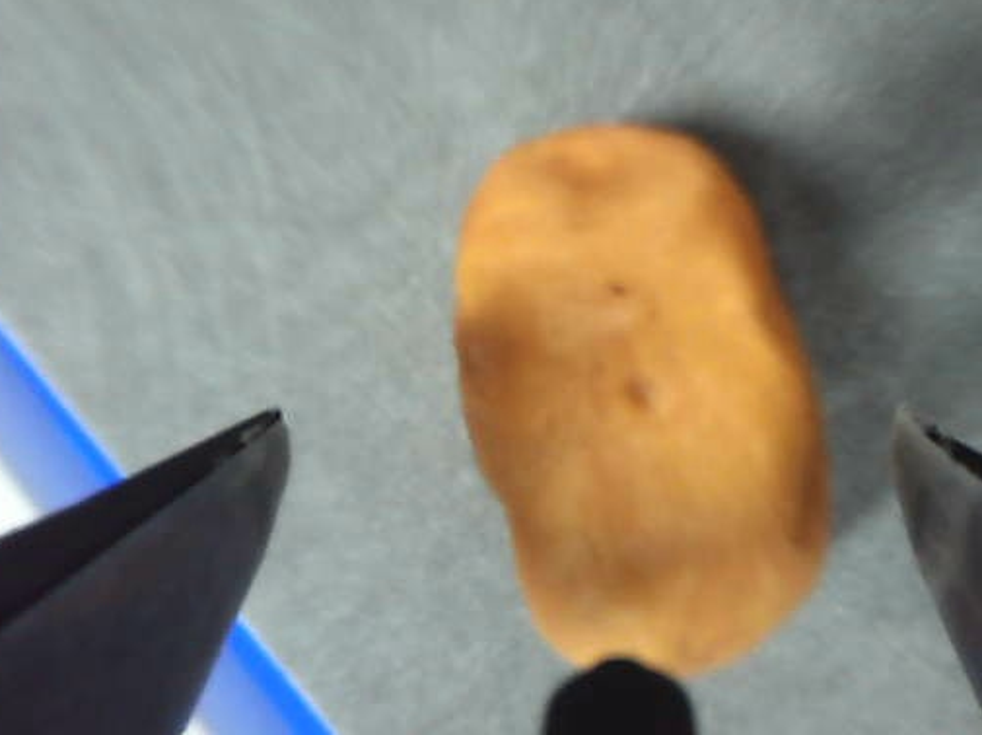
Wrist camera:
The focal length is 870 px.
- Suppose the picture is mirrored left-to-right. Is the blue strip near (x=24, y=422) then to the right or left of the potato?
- Right
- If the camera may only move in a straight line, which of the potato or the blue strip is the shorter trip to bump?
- The potato
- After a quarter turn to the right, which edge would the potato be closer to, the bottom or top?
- Bottom
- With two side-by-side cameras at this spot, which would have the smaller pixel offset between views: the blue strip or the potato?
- The blue strip
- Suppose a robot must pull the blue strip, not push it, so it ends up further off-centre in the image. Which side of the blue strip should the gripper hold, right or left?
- Left
